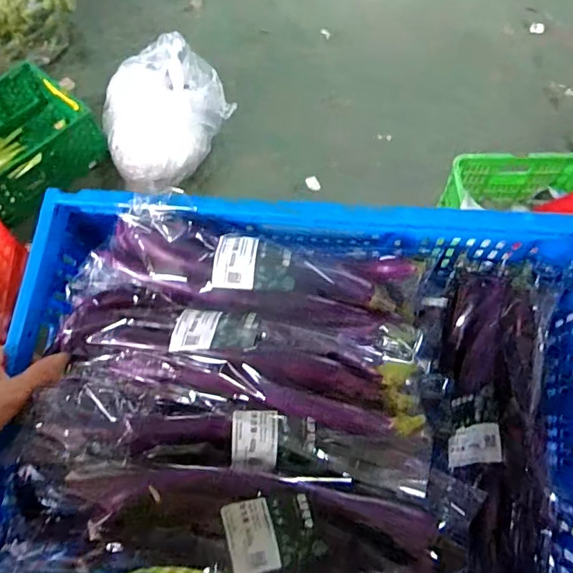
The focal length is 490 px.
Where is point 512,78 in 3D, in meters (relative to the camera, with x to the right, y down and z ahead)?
(1.062, -0.977, 2.289)

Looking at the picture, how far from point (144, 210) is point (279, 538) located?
345 millimetres

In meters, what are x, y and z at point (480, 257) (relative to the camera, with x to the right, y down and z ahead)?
(0.214, -0.032, 0.537)

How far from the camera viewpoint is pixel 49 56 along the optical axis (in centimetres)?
227.4

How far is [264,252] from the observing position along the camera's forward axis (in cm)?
48.6

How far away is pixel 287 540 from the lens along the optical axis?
41.6 centimetres

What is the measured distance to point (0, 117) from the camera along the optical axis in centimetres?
198.0

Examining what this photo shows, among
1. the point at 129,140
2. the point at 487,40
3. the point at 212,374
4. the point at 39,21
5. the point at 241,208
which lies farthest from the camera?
the point at 487,40

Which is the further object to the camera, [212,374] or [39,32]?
[39,32]

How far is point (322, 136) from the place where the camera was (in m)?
2.12

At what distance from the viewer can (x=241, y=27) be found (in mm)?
2479

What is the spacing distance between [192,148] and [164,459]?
59.24 inches

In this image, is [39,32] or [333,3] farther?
[333,3]

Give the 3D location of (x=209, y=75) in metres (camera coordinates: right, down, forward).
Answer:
(-0.281, -0.769, 1.777)

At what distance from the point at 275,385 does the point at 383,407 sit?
10.0cm

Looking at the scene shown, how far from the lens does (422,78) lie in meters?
2.31

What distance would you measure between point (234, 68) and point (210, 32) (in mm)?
315

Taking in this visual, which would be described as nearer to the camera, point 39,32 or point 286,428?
point 286,428

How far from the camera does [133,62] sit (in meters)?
1.85

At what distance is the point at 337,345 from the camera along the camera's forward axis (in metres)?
0.44

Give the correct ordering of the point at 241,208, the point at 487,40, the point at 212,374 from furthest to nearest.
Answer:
the point at 487,40 → the point at 241,208 → the point at 212,374

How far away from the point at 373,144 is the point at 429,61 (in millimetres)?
664

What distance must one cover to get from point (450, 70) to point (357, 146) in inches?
27.67
